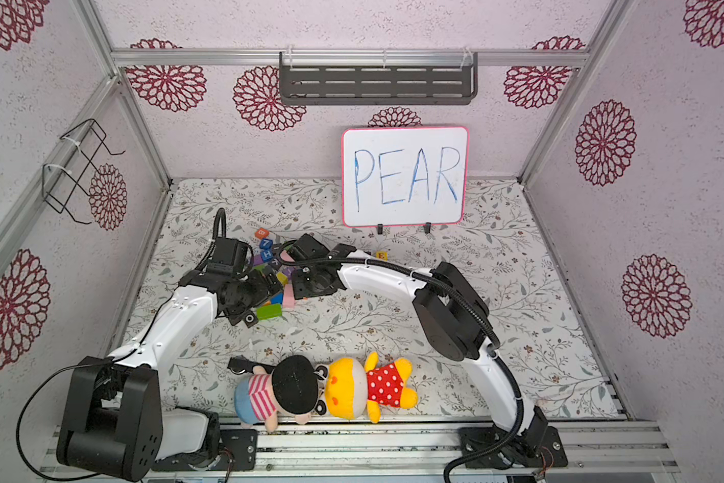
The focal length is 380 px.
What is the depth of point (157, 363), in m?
0.459
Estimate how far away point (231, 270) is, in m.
0.686
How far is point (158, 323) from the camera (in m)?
0.517
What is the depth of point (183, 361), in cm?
87.0
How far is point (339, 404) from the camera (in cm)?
75.1
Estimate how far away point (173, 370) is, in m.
0.856
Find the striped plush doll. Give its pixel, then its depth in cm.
(290, 389), 74.3 cm
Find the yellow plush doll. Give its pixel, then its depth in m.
(352, 389), 0.763 m
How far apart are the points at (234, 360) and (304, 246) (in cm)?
32.0
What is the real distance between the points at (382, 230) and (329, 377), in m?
0.451
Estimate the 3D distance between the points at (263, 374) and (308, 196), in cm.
56.7
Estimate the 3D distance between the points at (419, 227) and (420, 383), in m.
0.441
